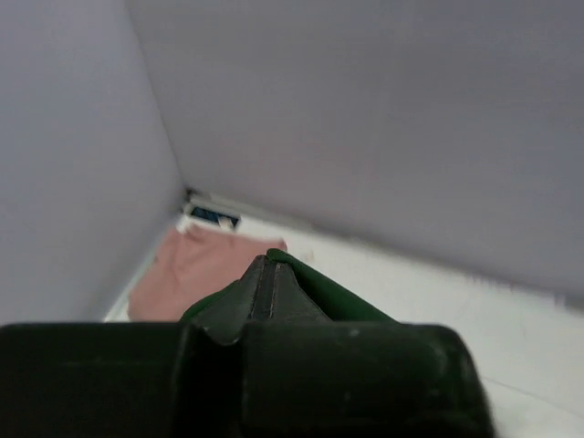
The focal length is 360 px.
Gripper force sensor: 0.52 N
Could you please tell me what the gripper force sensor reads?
The gripper force sensor reads 0.52 N.
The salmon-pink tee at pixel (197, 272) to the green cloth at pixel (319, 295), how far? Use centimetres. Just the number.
49
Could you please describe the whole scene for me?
A dark gripper fills the bottom of the view, with dark green material at its tips. Behind it, a salmon-pink item that looks like fabric lies on a white surface, near a small dark object in the corner. Plain grey walls or panels rise on the left and along the back.
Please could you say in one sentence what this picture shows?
It shows a dark gripper with dark green material at its tips, above a white surface with a pink item on it, enclosed by grey walls or panels.
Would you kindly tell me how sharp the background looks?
Blurry and out of focus.
